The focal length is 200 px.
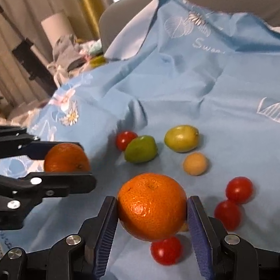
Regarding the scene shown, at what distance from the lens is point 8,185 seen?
108mm

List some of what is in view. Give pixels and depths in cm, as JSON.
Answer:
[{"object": "brighter orange", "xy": [152, 206], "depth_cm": 10.6}]

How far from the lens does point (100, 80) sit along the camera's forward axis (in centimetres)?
49.4

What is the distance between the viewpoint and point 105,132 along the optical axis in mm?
295

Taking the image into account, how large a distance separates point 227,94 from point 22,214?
0.296m

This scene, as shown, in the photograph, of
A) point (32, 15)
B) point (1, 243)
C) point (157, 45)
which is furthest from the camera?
point (32, 15)

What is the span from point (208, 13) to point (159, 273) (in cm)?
50.4

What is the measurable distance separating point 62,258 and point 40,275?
14 mm

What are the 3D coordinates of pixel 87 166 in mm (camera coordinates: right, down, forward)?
(-45, 22, 167)

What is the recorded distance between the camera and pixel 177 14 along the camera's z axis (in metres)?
0.476

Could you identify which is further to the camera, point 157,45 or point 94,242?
point 157,45

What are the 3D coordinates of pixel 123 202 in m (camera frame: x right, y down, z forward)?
(-0.010, 0.036, 0.113)

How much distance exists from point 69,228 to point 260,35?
53.7 centimetres

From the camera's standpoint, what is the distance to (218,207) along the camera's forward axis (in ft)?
0.556

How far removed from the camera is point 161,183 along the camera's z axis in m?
0.116

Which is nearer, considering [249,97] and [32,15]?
[249,97]

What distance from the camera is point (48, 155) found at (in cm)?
15.8

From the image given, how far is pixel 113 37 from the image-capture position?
24.62 inches
